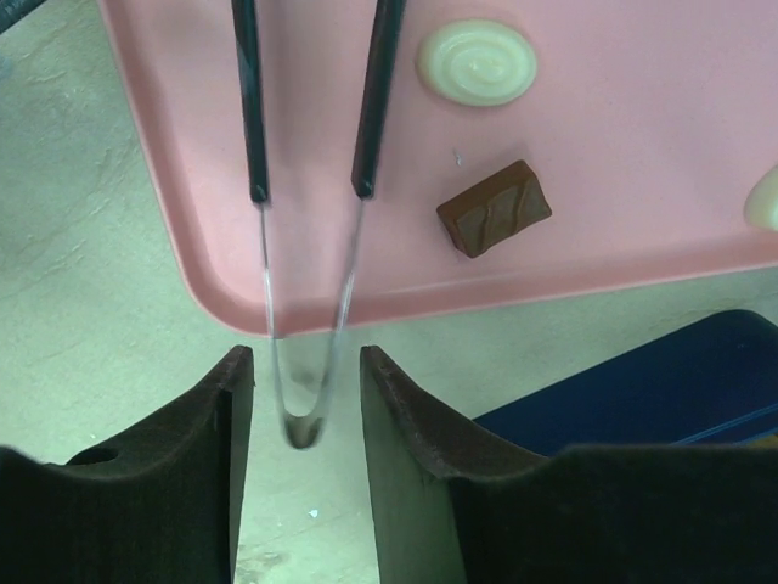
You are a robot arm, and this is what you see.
Input: In this picture, the brown bar is left of the gripper or right?
[A] right
[B] left
Output: [A] right
Input: Estimate depth: the brown bar.
[A] 38.5 cm
[B] 18.7 cm
[C] 9.1 cm
[D] 79.4 cm
Output: [B] 18.7 cm
Input: Should the jaws be shifted right to match up with the pink tray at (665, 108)?
[A] No
[B] Yes
Output: [B] Yes
